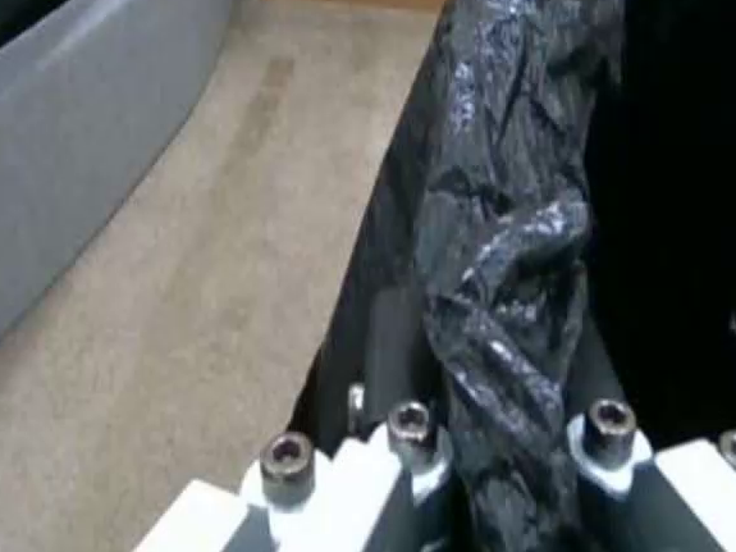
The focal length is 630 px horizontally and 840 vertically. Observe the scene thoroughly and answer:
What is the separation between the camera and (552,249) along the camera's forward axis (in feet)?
0.341

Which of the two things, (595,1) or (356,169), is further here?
(356,169)

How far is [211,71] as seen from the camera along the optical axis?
3.299 ft

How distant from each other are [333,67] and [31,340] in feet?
1.862

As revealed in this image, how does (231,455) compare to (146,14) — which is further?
(146,14)

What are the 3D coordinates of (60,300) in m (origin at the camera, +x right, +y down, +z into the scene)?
(-0.326, 0.019, 0.693)

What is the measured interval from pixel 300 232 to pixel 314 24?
0.467 metres

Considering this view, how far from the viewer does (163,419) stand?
599 mm

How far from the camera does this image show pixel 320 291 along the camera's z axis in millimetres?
709

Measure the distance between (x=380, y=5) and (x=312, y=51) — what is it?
0.663 feet

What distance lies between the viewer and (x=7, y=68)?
62.3 cm

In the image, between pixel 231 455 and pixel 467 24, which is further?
pixel 231 455

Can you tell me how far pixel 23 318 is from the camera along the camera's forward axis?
2.207 feet

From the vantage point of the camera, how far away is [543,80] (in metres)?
0.116

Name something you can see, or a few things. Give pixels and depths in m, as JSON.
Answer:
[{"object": "bin", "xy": [722, 178], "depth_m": 0.214}]

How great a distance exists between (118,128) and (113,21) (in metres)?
0.093

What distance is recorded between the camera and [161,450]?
1.893ft

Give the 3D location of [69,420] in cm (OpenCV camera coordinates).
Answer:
(-27.3, 10.0, 59.6)
